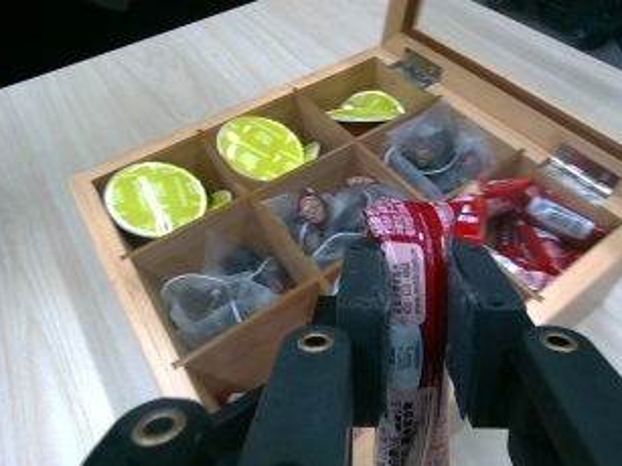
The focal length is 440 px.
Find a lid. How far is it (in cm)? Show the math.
Position in the image: (154, 197)
Edges: (113, 217), (192, 176)
Size in the image = √((192 − 113)² + (217 − 176)²) = 89 px
Physical size ≈ 5.0 cm
Distance from the camera = focal length × physical size / size in the image = 440 × 5.0 / 89 = 24.7 cm
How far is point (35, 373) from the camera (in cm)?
25.8
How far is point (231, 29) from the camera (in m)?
0.510
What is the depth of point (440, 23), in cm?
50.1
